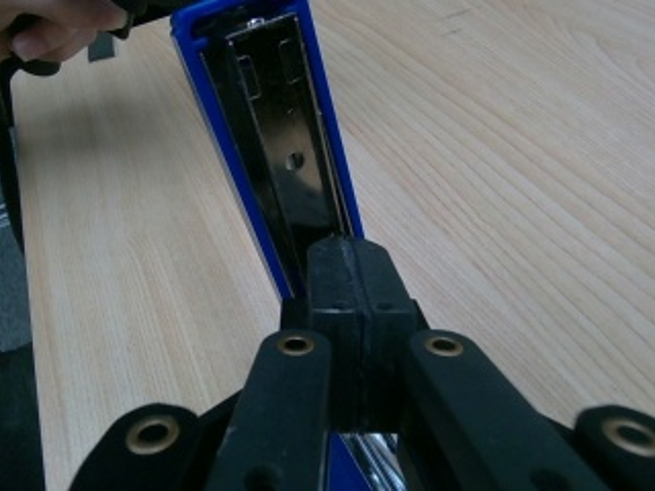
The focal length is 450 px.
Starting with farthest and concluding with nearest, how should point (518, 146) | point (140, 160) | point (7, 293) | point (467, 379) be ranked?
point (7, 293)
point (140, 160)
point (518, 146)
point (467, 379)

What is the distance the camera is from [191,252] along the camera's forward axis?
20.9cm

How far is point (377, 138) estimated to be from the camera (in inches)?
9.81

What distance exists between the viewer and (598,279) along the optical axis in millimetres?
183

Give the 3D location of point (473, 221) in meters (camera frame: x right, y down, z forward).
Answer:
(0.067, -0.011, 0.207)

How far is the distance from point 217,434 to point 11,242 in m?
1.314

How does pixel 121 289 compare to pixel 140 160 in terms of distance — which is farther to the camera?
pixel 140 160

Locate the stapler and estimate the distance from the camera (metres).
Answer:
[283,131], 0.098 metres

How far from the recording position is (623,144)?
0.230m

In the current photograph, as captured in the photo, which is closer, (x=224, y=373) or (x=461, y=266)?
(x=224, y=373)

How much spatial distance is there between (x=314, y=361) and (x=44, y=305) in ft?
0.597

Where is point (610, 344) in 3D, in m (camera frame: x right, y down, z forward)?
(0.103, 0.036, 0.167)

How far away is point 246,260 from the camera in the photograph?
0.668 ft

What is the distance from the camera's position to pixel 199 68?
3.49 inches

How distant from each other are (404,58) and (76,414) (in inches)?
10.77

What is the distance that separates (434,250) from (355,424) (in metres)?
0.129

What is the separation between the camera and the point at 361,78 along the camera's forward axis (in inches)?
11.26

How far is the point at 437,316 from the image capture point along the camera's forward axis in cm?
17.9
